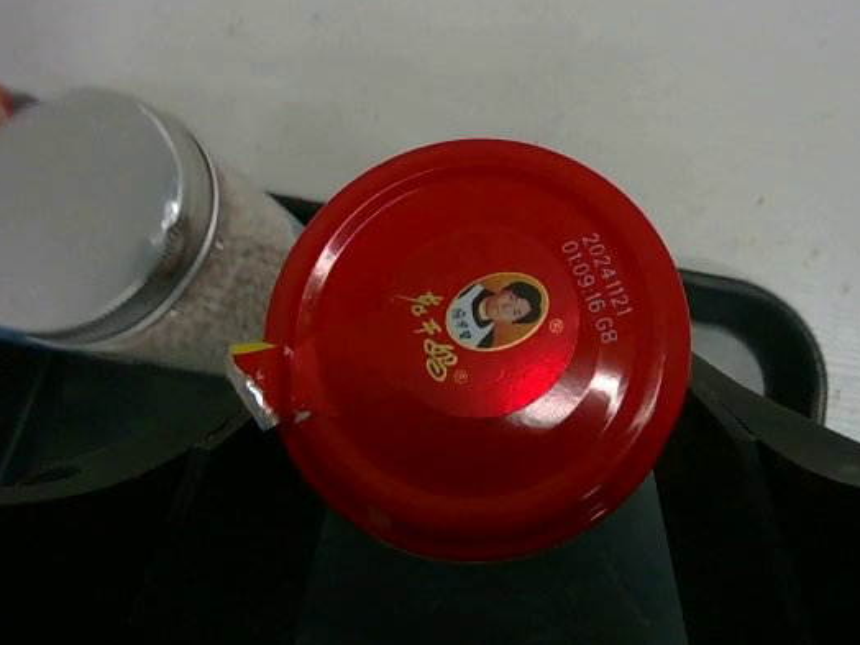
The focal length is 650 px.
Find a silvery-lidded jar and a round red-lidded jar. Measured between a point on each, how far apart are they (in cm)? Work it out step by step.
Silvery-lidded jar: pixel (135, 250), depth ~ 13.5 cm
Round red-lidded jar: pixel (470, 370), depth ~ 8.9 cm
Gap across the image ~ 7.6 cm
Depth gap = 13.5 - 8.9 = 4.6 cm
Total distance = sqrt(gap across the image**2 + depth gap**2) = sqrt(7.6**2 + 4.6**2) = 8.9 cm
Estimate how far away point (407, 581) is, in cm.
25.1
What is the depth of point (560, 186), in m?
0.10
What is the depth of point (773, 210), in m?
0.28
